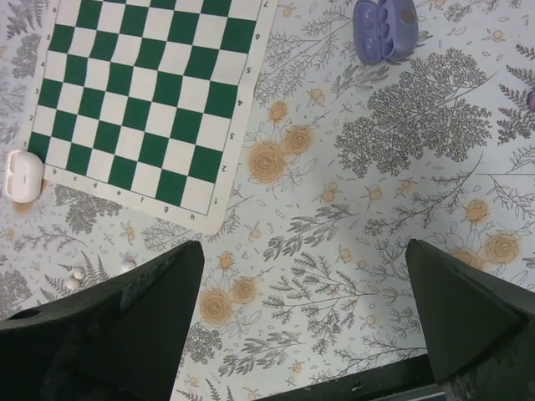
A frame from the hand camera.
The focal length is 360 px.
1. In this image, would the white oval plastic charging case at (25, 167) be right or left of the green-white chessboard at (148, 63)?
Left.
2. Is the width of the white oval plastic charging case at (25, 167) too great for fingers that open to 2.5 cm? True or false?
True.
3. Given the green-white chessboard at (148, 63), is the white oval plastic charging case at (25, 167) down or up from it in the picture?
Down.
